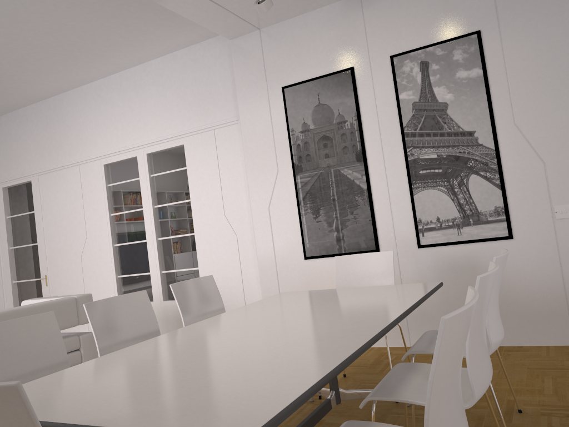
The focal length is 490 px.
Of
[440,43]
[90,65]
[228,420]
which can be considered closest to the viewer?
[228,420]

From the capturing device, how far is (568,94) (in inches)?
153

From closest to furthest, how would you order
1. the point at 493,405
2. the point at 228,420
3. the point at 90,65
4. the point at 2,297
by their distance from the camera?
the point at 228,420 → the point at 493,405 → the point at 90,65 → the point at 2,297

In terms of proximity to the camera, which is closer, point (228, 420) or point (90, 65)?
point (228, 420)

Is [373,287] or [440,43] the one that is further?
[440,43]

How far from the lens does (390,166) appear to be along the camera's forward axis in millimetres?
4547

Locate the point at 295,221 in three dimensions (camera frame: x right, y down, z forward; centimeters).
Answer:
(11, 18, 501)

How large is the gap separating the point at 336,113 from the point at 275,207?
3.74 ft

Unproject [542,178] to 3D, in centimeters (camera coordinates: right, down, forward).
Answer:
(208, -20, 397)

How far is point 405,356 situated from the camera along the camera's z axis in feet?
8.39

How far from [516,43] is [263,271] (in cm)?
316

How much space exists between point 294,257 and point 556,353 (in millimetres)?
2412

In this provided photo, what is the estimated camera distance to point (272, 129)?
5.13 metres

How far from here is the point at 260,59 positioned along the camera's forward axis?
5.19m

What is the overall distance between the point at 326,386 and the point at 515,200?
7.03ft

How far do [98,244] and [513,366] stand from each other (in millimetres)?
5149

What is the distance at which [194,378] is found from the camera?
1665 millimetres

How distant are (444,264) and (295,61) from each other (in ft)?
8.05

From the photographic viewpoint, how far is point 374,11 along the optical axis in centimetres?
461

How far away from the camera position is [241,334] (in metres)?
2.32

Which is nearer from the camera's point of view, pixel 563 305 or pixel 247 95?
pixel 563 305

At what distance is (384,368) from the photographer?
3924 millimetres

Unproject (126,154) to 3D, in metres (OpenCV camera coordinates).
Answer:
(-2.02, -0.63, 6.31)
